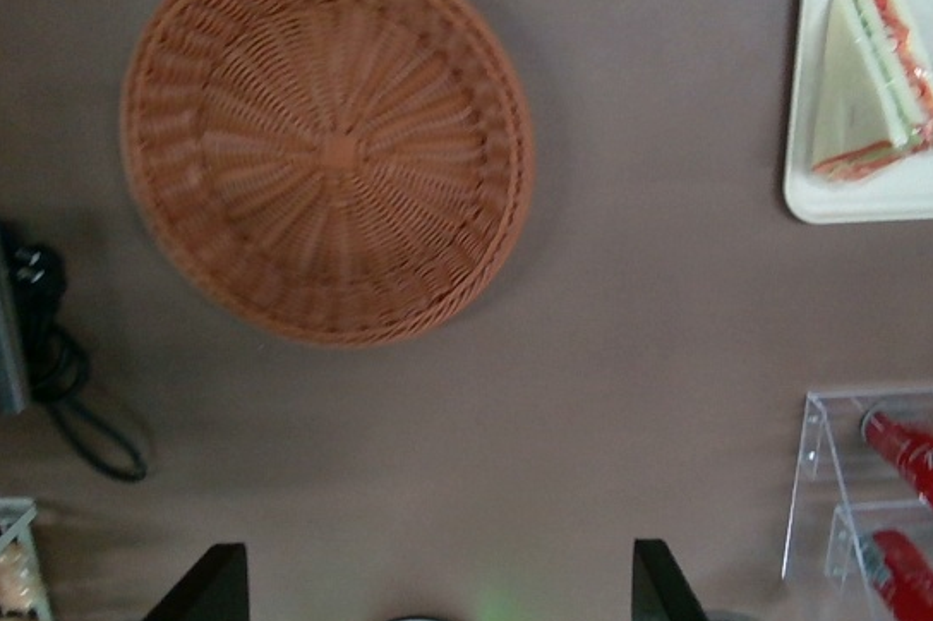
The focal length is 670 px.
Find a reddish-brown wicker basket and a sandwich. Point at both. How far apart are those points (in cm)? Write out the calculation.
Reddish-brown wicker basket: pixel (326, 134), depth ≈ 51.5 cm
Sandwich: pixel (875, 91), depth ≈ 47.2 cm
Difference in the image plane ≈ 40.5 cm
Depth difference = 51.5 − 47.2 = 4.3 cm
Total distance = √(difference in the image plane² + depth difference²) = √(40.5² + 4.3²) = 40.7 cm
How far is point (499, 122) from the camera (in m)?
0.498
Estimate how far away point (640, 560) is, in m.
0.141
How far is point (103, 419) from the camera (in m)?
0.604
